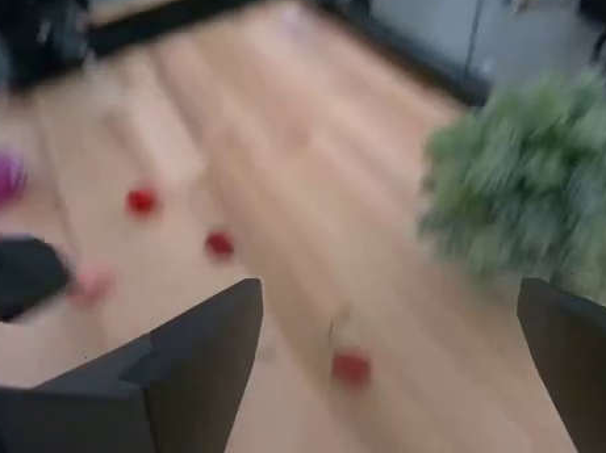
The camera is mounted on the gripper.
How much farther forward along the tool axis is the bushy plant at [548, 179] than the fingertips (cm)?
10.7 cm

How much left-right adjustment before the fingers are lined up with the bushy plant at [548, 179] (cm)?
8.3 cm to the right

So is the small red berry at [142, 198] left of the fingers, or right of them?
left

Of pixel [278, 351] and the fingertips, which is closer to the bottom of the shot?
pixel [278, 351]

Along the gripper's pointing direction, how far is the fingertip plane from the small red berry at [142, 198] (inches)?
10.4 in

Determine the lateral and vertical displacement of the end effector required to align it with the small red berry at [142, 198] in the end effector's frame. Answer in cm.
20.3 cm to the left, then 6.0 cm down

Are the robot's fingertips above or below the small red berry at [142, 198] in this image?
below

